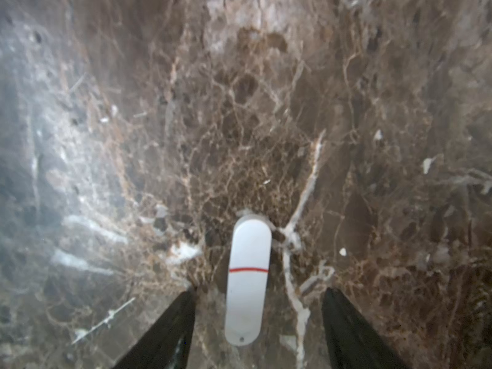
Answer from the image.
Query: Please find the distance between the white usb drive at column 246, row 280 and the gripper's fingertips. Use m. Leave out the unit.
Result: 0.014
